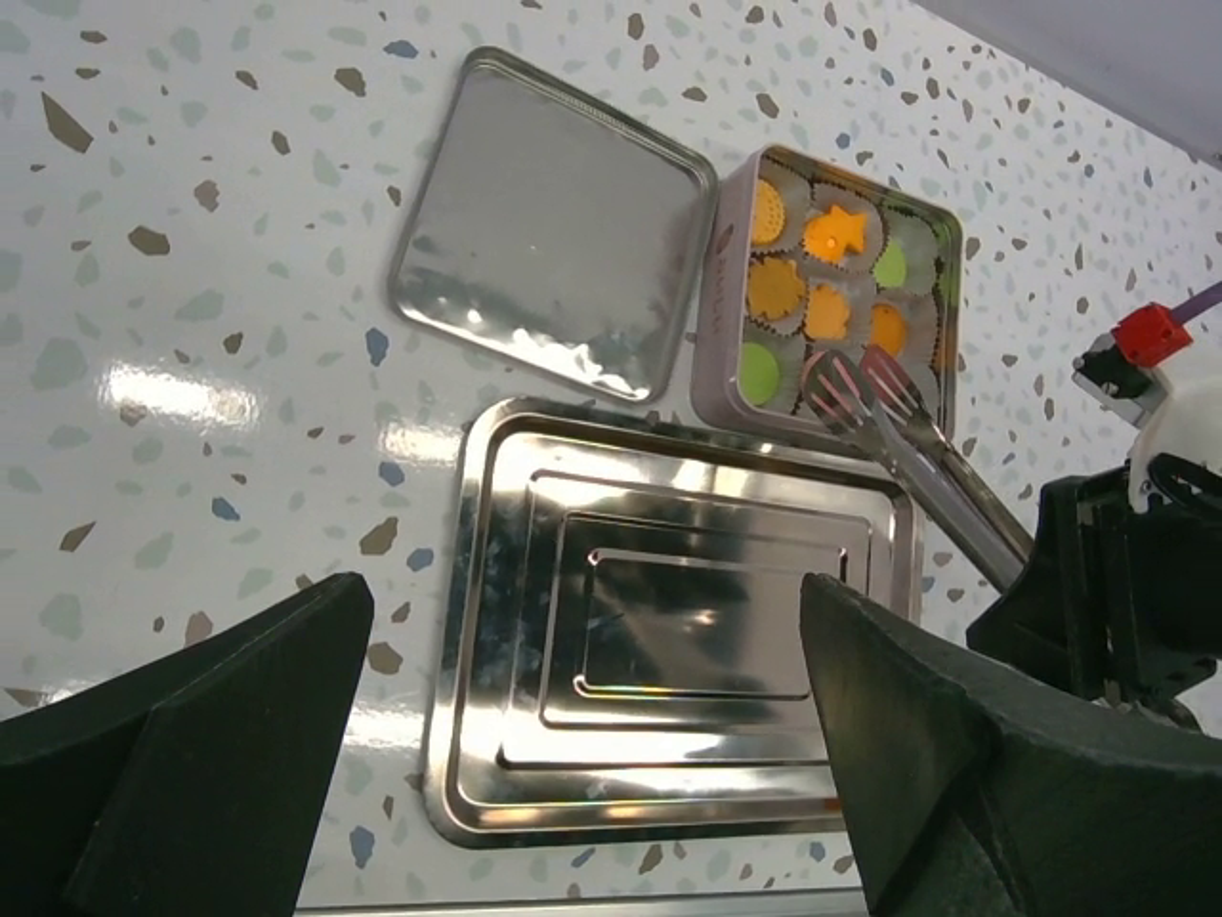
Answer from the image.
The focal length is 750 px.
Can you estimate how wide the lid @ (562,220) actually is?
18.3 cm
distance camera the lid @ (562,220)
47.6 cm
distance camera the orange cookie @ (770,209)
52.1 cm
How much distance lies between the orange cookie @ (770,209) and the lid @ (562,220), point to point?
15.1 cm
